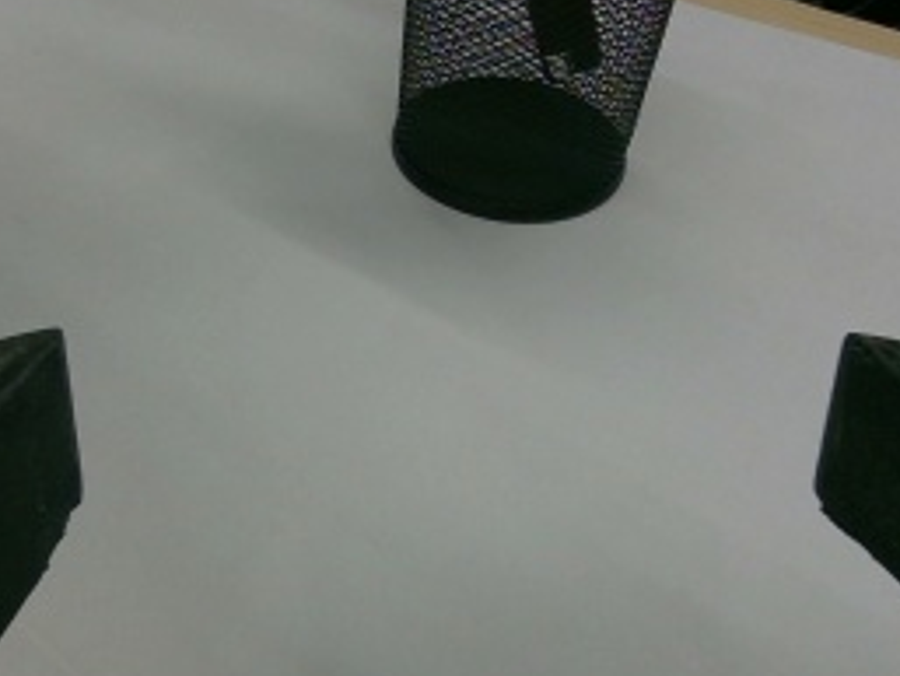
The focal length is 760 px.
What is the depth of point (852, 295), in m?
0.234
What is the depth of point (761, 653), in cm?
15.7
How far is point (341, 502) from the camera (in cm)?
17.7
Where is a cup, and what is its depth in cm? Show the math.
Location: (541, 61)
Edges: (403, 40), (655, 58)
Apparent size = √((655 − 403)² + (58 − 40)²) = 253 px
Real size ≈ 7.5 cm
Depth = focal length × real size / apparent size = 760 × 7.5 / 253 = 22.5 cm
